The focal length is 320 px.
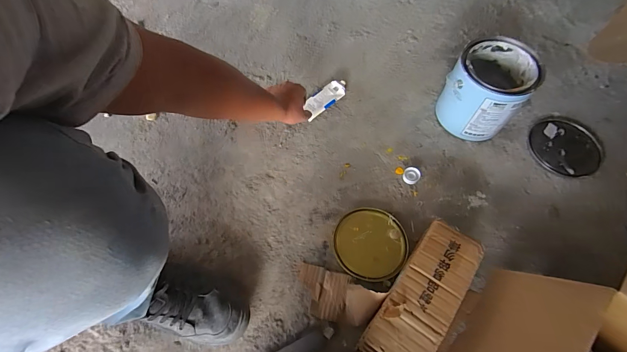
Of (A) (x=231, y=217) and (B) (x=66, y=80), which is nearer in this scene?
(B) (x=66, y=80)

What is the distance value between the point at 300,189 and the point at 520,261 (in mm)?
451

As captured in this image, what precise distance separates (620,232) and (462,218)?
1.011 feet

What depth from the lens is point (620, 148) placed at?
70.5 cm

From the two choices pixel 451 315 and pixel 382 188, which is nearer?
pixel 451 315

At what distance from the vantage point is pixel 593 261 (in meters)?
0.604

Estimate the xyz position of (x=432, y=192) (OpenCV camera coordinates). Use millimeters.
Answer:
(252, 36, 669)

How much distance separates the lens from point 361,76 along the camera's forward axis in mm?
818

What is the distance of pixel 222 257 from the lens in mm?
622

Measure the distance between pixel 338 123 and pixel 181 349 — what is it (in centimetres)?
55.3

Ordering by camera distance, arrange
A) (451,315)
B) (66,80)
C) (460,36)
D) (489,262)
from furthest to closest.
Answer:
(460,36), (489,262), (451,315), (66,80)

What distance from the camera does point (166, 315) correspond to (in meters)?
0.499

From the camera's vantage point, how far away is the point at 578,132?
72.7 centimetres

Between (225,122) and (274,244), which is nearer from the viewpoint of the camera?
(274,244)

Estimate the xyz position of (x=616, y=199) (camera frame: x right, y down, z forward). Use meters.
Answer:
(0.627, 0.048, 0.654)

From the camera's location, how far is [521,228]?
2.087 feet

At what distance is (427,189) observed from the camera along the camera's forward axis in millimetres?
673

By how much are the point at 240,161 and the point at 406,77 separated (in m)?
0.475

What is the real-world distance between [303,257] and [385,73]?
517 mm

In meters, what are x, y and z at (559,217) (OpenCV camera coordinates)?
(0.501, 0.084, 0.643)

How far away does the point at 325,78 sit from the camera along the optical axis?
32.00 inches

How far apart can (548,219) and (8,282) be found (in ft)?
2.600

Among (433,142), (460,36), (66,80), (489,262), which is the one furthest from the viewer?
(460,36)
